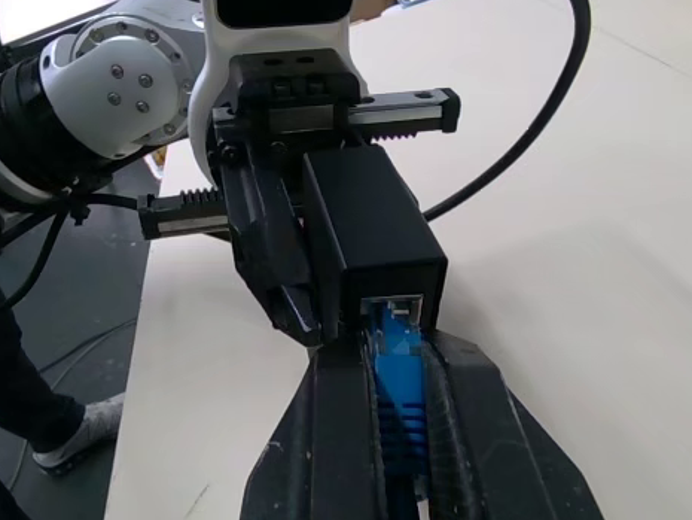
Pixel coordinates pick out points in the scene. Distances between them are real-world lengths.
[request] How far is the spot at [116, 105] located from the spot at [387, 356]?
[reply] 208 millimeters
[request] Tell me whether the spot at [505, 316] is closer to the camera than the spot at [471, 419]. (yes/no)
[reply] no
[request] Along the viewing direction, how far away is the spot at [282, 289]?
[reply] 127 millimeters
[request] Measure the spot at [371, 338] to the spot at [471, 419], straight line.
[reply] 27 millimeters
